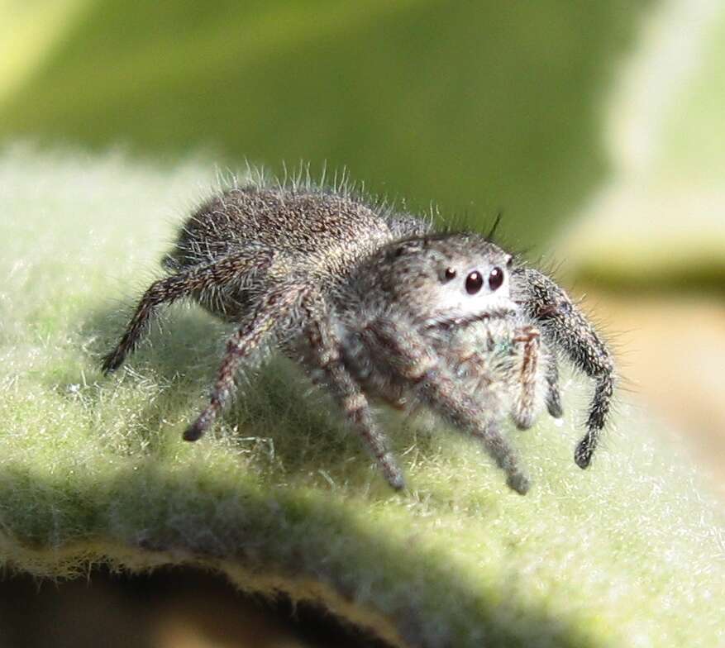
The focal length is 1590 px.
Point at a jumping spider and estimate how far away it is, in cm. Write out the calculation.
Location: (379, 317)
Endpoints: (169, 255), (611, 383)
Apparent size = sqrt((611 - 169)**2 + (383 - 255)**2) = 460 px
Real size ~ 1.1 cm
Distance from the camera = focal length * real size / apparent size = 1590 * 1.1 / 460 = 3.8 cm
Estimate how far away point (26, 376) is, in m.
0.04
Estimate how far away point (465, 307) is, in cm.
3.8
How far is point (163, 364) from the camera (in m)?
0.04
